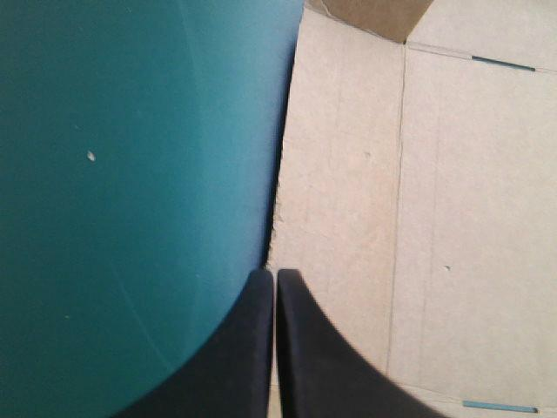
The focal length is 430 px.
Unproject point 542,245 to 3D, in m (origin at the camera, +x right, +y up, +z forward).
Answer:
(0.214, -0.046, 0.349)

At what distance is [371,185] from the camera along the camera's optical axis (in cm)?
33.9

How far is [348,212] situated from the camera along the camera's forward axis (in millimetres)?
331

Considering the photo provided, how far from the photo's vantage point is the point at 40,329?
27.9 centimetres

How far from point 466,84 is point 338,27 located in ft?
0.400

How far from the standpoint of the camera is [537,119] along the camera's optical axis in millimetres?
376

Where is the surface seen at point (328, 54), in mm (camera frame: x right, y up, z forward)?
(45, 112, 364)

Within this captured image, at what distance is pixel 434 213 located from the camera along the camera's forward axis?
34.1 cm

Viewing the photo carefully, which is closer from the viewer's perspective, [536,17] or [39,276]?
[39,276]

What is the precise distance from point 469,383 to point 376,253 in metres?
0.112

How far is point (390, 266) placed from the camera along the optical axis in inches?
12.80

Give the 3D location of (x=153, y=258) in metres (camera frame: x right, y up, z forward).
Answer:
(-0.085, -0.049, 0.301)

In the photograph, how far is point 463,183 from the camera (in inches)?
13.84

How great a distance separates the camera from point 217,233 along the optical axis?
1.022 ft

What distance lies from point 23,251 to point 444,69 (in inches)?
14.06

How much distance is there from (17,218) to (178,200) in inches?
4.19

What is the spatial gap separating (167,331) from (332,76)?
23.5 cm

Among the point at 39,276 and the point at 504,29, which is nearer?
the point at 39,276

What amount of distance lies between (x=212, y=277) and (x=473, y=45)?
303 mm

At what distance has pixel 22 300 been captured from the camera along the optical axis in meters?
0.282
